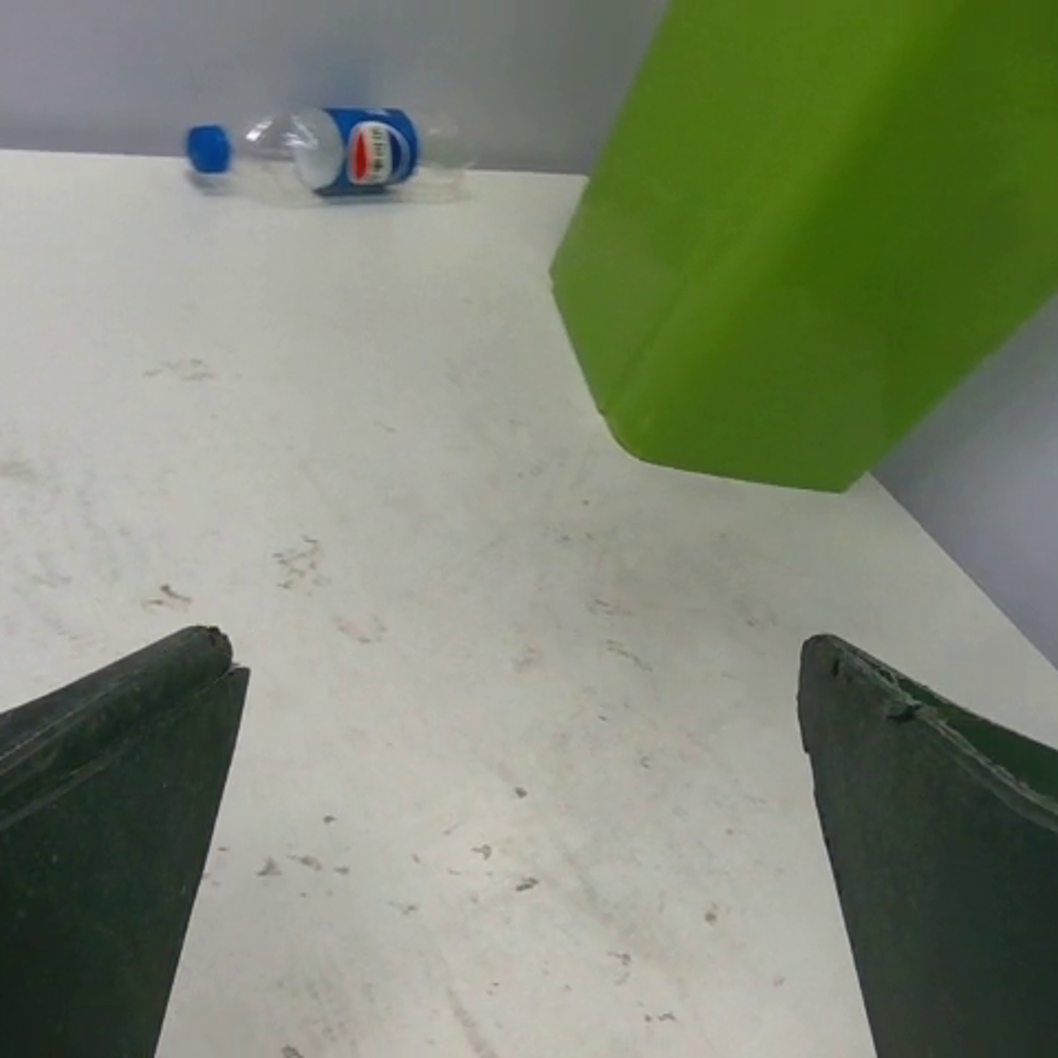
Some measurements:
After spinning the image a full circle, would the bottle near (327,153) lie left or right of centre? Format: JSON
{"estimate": "left"}

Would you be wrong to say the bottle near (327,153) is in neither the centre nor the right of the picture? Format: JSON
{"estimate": "no"}

